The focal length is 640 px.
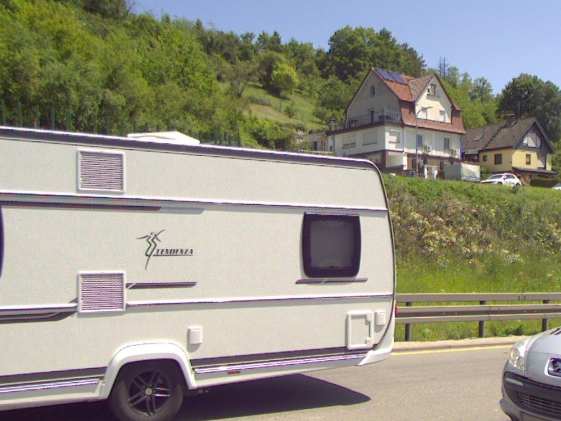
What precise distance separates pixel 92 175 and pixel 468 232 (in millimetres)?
26283

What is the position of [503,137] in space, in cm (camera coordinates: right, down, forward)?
(2779, -872, 7909)

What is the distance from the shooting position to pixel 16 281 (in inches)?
205

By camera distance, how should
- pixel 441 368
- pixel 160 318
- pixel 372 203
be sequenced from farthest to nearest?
pixel 441 368
pixel 372 203
pixel 160 318

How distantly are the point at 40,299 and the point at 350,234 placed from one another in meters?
3.13

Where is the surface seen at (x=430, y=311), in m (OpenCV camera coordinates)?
(1.74, 1.12, 7.24)

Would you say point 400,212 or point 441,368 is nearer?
point 400,212

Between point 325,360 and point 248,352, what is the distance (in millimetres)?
888

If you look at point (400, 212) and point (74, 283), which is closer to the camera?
point (74, 283)

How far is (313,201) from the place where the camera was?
6600mm

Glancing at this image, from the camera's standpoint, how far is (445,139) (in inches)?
2794

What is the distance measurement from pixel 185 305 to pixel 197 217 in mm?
794

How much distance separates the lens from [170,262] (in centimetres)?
583

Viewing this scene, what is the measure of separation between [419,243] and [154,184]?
10.1ft

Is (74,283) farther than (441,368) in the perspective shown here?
No

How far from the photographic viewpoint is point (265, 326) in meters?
6.23

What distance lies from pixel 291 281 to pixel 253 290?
1.40 feet

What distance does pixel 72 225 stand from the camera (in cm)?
549

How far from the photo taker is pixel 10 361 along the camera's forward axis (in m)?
5.11

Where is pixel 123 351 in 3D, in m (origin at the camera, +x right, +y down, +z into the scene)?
(-1.37, 1.19, 5.56)

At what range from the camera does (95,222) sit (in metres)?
5.59

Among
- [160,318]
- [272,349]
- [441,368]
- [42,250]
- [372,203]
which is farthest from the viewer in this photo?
[441,368]

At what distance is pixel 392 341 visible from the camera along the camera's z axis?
6.90 metres
